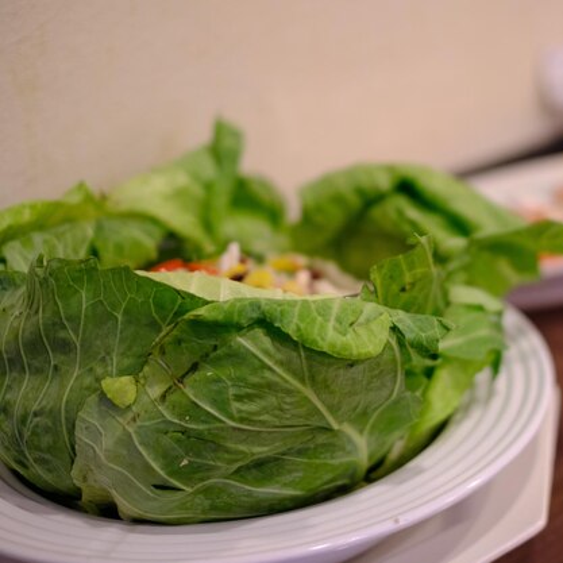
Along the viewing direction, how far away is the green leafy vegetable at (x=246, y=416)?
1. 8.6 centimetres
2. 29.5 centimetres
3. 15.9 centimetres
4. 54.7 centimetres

4

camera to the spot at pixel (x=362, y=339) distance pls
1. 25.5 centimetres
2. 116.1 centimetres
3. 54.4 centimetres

3

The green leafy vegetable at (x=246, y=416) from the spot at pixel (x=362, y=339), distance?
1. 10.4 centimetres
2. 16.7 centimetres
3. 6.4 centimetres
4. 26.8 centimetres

3

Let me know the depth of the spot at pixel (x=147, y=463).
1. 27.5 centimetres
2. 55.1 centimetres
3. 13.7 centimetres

2

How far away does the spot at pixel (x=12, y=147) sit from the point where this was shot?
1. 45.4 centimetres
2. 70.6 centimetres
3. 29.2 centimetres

2

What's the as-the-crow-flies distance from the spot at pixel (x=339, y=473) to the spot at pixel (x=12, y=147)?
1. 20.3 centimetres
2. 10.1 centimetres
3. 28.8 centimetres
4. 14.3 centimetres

3

